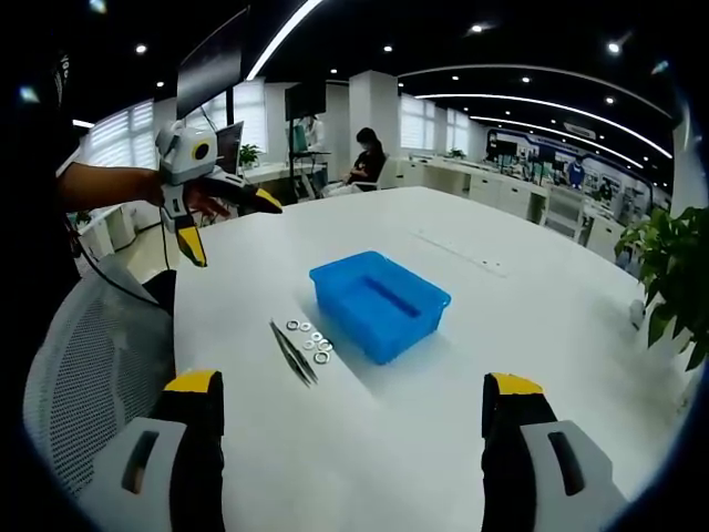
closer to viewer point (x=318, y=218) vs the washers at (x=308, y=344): the washers at (x=308, y=344)
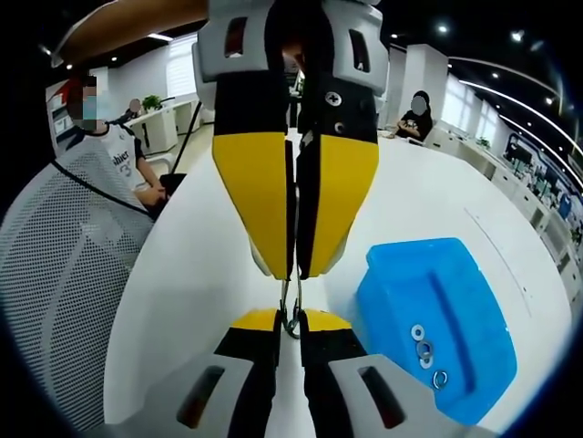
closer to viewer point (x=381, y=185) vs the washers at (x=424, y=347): the washers at (x=424, y=347)
